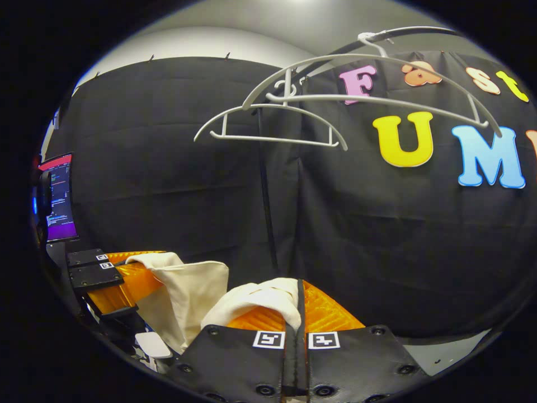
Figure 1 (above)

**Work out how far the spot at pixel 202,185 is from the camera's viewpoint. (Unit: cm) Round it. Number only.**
86

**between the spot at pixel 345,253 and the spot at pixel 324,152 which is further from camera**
spot at pixel 324,152

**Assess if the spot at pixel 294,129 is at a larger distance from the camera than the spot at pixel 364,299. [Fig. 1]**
yep

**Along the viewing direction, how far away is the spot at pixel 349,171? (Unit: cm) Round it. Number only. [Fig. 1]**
85

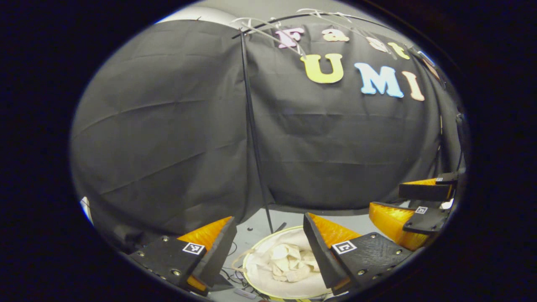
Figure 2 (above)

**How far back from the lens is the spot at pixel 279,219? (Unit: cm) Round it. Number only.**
90

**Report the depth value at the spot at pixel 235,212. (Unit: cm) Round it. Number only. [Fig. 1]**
94

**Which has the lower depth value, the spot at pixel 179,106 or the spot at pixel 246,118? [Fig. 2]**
spot at pixel 179,106

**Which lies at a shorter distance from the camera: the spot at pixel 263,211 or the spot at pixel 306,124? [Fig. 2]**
spot at pixel 306,124

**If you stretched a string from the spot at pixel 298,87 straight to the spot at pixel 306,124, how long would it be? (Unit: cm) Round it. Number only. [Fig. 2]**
30

